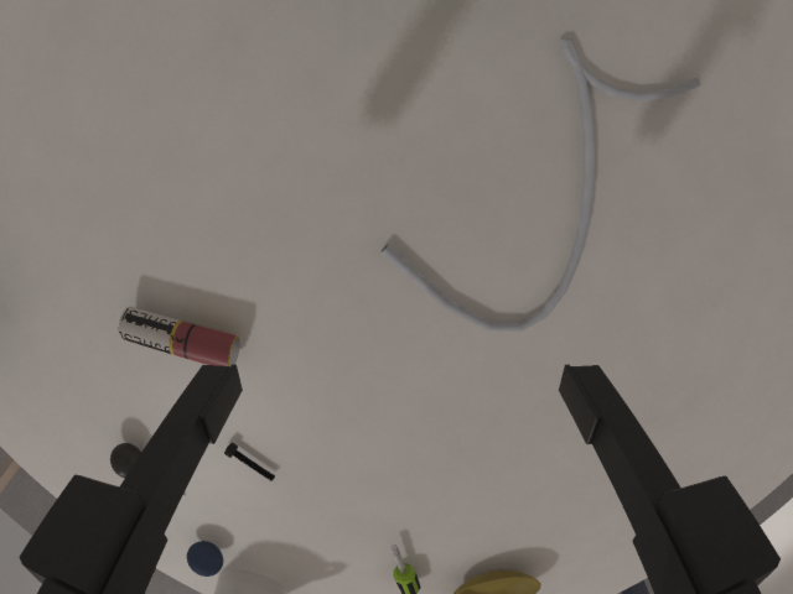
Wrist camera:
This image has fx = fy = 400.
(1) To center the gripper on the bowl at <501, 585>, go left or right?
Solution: Right
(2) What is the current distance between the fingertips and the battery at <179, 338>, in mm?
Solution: 120mm
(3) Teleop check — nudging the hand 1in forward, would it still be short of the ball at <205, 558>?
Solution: Yes
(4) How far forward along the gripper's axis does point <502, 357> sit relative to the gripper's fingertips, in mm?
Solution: 70mm
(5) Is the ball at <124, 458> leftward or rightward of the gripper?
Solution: Left
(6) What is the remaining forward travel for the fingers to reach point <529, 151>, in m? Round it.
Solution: 0.07m
